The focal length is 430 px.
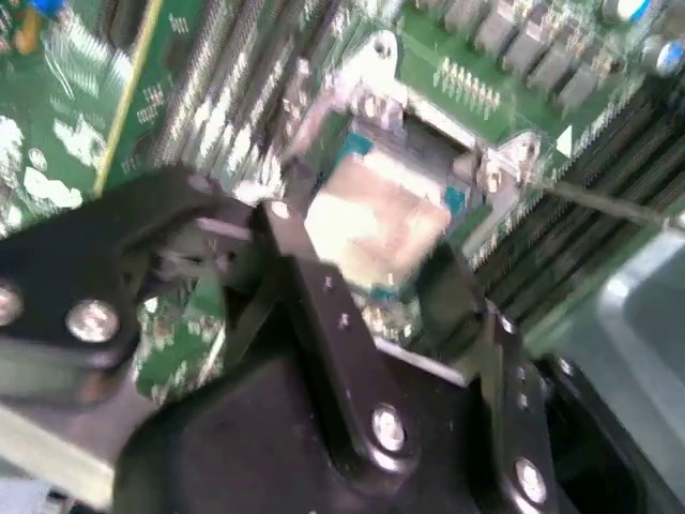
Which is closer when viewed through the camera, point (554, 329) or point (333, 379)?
point (333, 379)

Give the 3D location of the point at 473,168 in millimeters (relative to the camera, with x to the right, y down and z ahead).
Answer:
(44, -28, 140)

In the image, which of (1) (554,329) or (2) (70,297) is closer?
(2) (70,297)

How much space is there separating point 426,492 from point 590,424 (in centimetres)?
5.4

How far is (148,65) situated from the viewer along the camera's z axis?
0.331 ft

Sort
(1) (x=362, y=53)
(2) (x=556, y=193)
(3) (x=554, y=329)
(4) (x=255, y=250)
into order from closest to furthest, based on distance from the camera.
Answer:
(4) (x=255, y=250) → (1) (x=362, y=53) → (2) (x=556, y=193) → (3) (x=554, y=329)

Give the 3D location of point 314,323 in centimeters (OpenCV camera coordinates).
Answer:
(-0.5, 1.3, 7.6)

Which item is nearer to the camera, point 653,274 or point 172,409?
point 172,409

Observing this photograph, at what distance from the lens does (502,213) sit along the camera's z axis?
14.9 cm

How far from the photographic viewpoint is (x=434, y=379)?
9.1 centimetres

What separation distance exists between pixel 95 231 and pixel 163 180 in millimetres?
27

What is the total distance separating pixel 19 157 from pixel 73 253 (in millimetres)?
104

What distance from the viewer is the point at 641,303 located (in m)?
0.151

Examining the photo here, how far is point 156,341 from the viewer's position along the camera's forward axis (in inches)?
7.39

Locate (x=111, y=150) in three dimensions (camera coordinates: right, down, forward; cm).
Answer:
(-5.8, -2.6, 10.7)

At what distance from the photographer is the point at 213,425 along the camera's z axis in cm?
5.7

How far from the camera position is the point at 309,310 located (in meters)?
0.078

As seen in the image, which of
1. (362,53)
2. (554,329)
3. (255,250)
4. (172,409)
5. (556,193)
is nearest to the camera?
(172,409)

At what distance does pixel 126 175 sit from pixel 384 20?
8.8cm

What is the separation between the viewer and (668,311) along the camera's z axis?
14.1cm

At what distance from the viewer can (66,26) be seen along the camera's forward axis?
0.122 meters

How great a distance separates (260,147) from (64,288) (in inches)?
3.37

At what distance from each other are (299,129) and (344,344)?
0.083 meters
